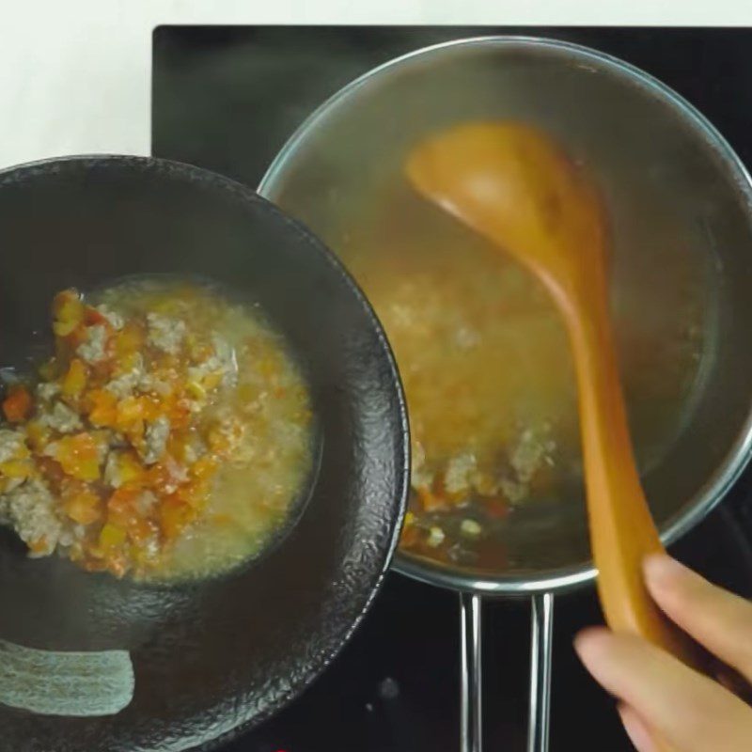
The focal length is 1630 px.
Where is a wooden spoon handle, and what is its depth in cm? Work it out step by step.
Pixel: (616, 481)
Opposite edges: (590, 270), (647, 639)
Size in the image = √((647 - 590)² + (639 - 270)²) = 373 px
Actual size ≈ 12.7 cm
Distance = focal length · actual size / size in the image = 1630 · 12.7 / 373 = 55.5 cm
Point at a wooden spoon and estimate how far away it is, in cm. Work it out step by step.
Pixel: (575, 276)
Opposite edges: (493, 122), (692, 664)
Size in the image = √((692 - 493)² + (664 - 122)²) = 577 px
Actual size ≈ 21.0 cm
Distance = focal length · actual size / size in the image = 1630 · 21.0 / 577 = 59.3 cm
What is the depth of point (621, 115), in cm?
58.8
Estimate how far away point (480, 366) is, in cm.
60.4
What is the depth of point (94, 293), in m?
0.577
